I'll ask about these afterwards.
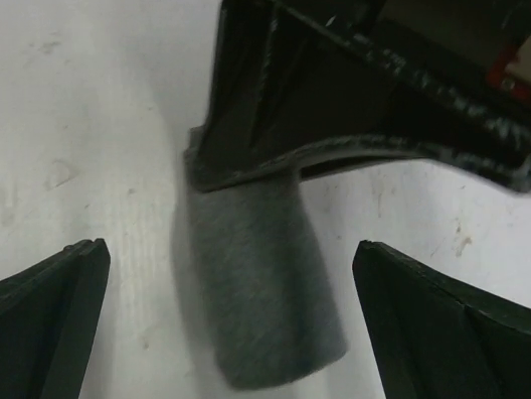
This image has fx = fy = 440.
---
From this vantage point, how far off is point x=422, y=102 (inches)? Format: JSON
{"answer_in": 4}
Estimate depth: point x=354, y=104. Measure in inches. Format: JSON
{"answer_in": 5}
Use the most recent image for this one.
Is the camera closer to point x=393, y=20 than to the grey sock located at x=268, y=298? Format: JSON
{"answer": true}
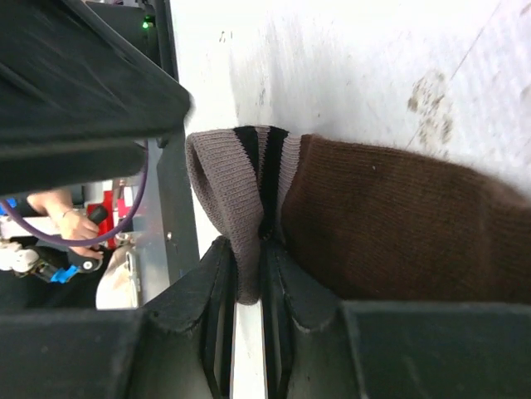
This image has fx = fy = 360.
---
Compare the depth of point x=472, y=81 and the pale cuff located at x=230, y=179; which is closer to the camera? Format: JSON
{"answer": "point x=472, y=81"}
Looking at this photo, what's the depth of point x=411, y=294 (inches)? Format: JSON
{"answer_in": 3}
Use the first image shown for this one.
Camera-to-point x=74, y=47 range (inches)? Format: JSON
{"answer_in": 7}
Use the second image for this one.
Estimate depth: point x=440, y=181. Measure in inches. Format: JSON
{"answer_in": 3}
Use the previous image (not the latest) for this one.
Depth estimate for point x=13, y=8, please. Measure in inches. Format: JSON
{"answer_in": 7}
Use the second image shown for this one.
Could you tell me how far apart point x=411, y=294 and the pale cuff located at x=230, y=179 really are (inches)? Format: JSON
{"answer_in": 3}
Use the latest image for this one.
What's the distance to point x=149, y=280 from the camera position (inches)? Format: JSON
{"answer_in": 23}
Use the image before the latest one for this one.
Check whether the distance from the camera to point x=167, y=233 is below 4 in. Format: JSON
{"answer": false}
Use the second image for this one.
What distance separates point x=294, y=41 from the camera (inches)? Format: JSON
{"answer_in": 5}
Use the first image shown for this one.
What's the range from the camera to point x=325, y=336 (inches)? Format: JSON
{"answer_in": 6}
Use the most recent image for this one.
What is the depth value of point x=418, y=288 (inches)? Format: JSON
{"answer_in": 3}
